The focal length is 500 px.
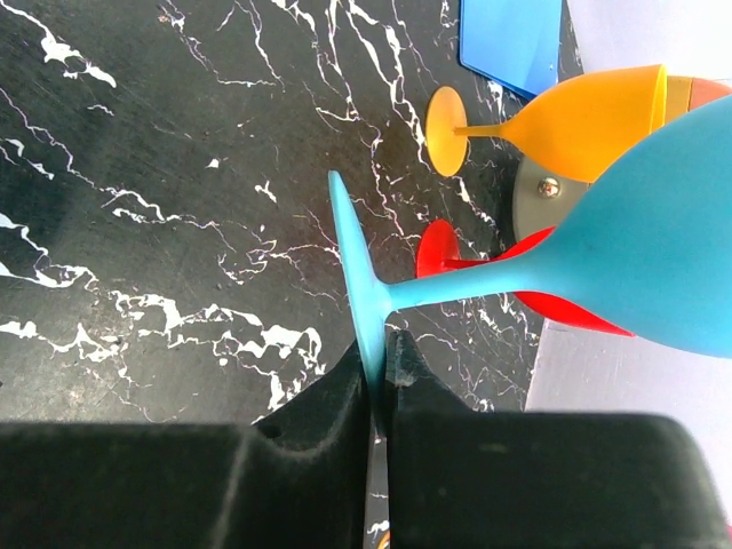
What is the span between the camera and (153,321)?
0.226 m

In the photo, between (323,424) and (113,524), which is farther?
(323,424)

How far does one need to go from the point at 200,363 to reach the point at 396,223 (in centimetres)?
18.4

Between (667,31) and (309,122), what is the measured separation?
0.674 metres

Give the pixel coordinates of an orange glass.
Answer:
(575, 113)

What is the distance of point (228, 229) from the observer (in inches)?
9.98

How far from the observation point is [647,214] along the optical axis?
118 mm

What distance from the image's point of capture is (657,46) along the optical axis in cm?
71.9

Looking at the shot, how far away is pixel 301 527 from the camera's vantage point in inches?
1.94

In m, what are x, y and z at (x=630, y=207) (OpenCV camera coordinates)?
(0.068, -0.017, 0.122)

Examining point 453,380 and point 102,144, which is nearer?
point 102,144

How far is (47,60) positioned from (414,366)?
173 millimetres

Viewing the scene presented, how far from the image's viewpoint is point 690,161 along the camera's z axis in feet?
0.373

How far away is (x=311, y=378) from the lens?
0.316 m

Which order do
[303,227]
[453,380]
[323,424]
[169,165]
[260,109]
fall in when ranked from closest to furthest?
[323,424] < [169,165] < [260,109] < [303,227] < [453,380]

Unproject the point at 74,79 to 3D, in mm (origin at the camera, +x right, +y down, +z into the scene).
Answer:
(-107, -72, 192)

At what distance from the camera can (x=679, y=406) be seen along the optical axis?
61.8 cm
